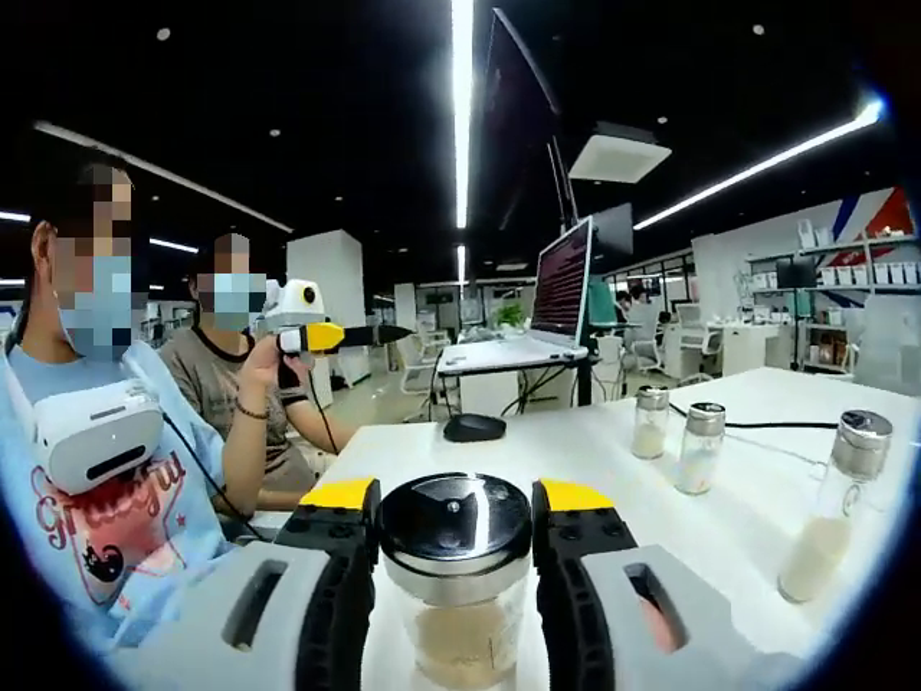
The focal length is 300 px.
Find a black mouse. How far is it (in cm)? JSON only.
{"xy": [472, 428], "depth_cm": 45.9}
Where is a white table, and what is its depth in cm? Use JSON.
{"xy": [576, 446], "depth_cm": 39.3}
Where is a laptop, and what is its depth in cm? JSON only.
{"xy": [561, 281], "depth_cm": 60.6}
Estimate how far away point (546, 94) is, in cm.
33.7
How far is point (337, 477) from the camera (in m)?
0.344
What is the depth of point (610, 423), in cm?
45.6
